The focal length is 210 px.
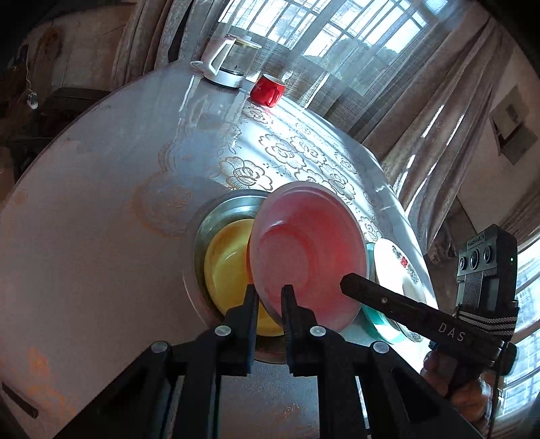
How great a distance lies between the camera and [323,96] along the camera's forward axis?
92.0 cm

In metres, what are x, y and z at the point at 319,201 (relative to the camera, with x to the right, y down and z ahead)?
(0.043, -0.029, 0.169)

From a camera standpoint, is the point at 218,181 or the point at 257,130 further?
the point at 257,130

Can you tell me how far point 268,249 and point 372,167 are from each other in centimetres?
77.4

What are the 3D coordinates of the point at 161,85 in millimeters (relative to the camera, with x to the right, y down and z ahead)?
(-264, -372, 358)

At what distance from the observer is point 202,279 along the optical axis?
156 mm

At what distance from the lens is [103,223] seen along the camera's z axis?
0.169 metres

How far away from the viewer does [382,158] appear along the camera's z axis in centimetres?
101.1

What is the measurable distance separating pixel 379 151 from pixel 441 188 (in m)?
0.578

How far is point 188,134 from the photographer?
0.306 meters

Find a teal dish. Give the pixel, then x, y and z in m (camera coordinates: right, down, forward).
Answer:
(375, 317), at (0.159, 0.122, 0.263)

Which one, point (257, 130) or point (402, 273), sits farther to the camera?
point (257, 130)

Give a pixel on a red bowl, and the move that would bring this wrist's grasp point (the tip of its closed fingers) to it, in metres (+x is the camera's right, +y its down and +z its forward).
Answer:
[309, 257], offset (0.037, -0.016, 0.053)

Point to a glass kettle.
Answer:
(230, 64)

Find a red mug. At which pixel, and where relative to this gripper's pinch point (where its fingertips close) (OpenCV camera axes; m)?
[270, 89], offset (0.006, -0.448, 0.350)

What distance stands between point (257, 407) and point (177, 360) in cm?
15.2

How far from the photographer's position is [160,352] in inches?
2.42

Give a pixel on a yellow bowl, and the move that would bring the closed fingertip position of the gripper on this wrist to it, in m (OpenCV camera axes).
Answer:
(226, 267), offset (-0.037, -0.007, 0.049)

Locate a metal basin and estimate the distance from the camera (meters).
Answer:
[216, 216], 0.187 meters

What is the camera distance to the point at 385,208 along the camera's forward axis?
57.0 centimetres

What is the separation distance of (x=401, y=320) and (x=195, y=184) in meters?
0.270

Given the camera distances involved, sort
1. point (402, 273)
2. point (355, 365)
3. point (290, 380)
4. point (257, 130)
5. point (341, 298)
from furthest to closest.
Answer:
point (257, 130) > point (402, 273) > point (290, 380) > point (341, 298) > point (355, 365)

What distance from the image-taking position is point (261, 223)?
0.423ft
